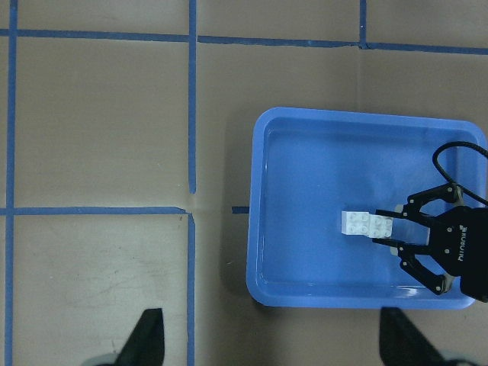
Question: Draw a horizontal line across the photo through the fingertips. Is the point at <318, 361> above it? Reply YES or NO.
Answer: NO

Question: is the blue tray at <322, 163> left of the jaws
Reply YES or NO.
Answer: NO

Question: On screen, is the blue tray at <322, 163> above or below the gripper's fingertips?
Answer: above

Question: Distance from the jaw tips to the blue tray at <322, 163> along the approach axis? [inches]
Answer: approximately 14.0 in

